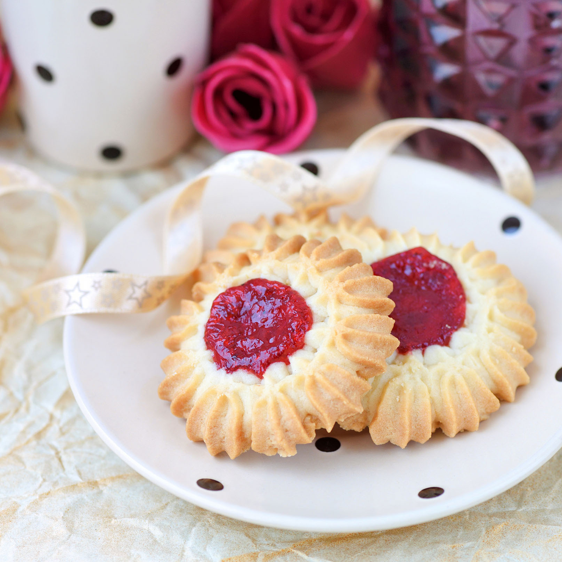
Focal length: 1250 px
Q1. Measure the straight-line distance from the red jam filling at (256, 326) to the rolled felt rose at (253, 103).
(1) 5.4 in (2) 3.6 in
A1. 1

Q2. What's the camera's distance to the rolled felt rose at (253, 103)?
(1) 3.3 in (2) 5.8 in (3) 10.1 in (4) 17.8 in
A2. 4

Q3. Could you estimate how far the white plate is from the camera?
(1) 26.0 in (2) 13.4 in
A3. 2

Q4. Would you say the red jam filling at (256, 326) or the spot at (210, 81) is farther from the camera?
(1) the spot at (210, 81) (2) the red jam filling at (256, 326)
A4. 1

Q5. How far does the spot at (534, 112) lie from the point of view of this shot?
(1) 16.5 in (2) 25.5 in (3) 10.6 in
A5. 1

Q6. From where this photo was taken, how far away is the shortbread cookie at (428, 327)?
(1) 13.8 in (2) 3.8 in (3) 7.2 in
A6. 1

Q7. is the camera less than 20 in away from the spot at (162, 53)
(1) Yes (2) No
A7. 1

